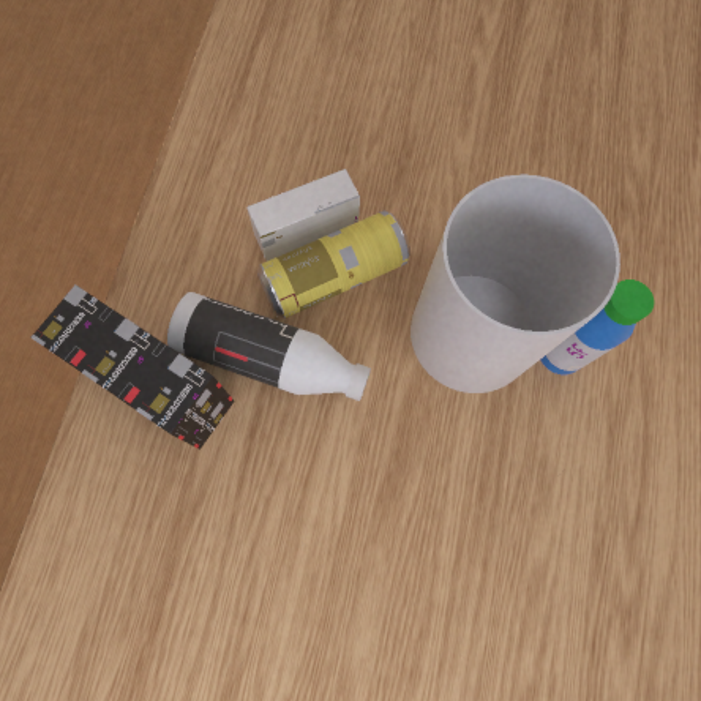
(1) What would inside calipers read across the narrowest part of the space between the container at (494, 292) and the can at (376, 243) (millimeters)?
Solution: 29
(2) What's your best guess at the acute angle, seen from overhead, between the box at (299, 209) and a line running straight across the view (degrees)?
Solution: 24
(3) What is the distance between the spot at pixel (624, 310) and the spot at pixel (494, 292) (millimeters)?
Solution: 150
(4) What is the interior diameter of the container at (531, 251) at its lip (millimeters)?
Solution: 109
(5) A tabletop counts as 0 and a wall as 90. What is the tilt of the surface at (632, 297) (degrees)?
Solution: 0
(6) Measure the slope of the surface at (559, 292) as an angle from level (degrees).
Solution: 90
